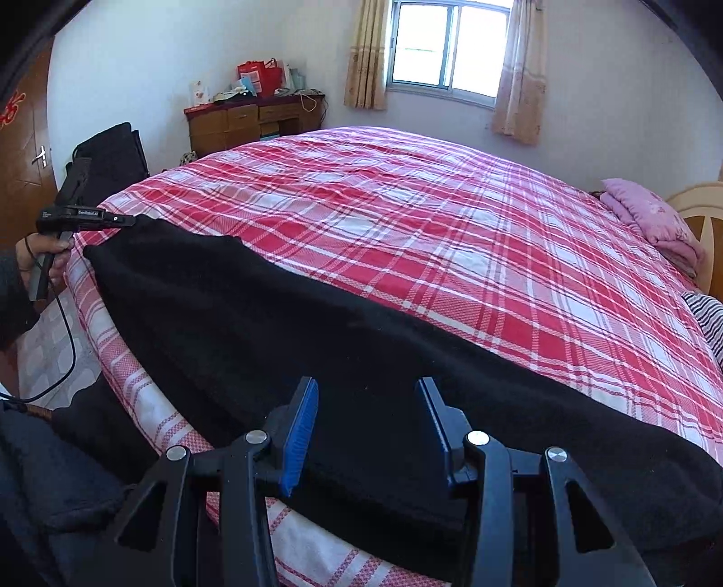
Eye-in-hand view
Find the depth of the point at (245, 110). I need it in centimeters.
~148 centimeters
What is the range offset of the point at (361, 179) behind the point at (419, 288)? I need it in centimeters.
~25 centimeters
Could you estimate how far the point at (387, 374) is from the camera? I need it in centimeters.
~19 centimeters
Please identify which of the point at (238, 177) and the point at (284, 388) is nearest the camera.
The point at (284, 388)
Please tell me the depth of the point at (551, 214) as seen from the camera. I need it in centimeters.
~53 centimeters
